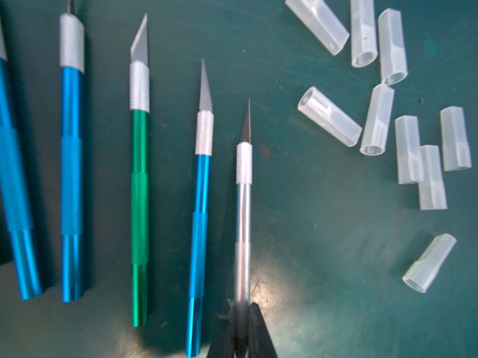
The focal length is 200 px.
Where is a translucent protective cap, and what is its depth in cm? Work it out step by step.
Location: (315, 106)
Opposite edges: (303, 95), (357, 141)
Size in the image = √((357 - 303)² + (141 - 95)²) = 71 px
Actual size ≈ 4.1 cm
Distance = focal length × actual size / size in the image = 200 × 4.1 / 71 = 11.5 cm
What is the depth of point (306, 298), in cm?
11.7
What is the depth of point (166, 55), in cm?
9.8
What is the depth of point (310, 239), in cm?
11.7
